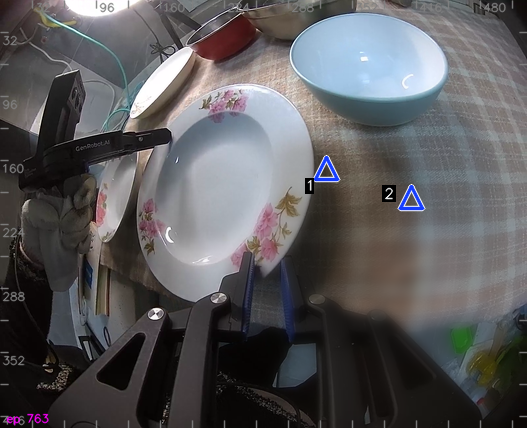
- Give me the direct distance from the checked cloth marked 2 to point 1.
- 0.065 m
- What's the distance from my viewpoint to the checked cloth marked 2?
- 0.111 m
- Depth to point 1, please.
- 0.142 m
